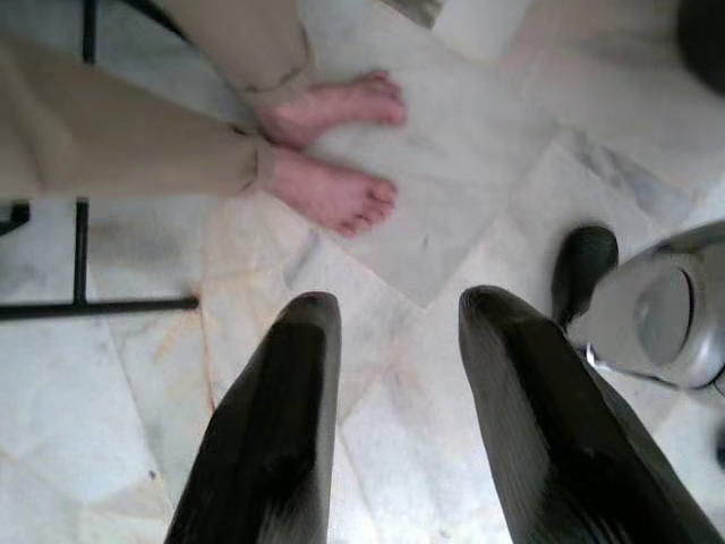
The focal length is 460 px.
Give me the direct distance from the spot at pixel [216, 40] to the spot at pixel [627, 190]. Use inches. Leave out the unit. 20.9
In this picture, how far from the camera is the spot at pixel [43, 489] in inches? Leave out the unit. 33.1
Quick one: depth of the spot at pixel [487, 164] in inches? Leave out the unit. 25.4
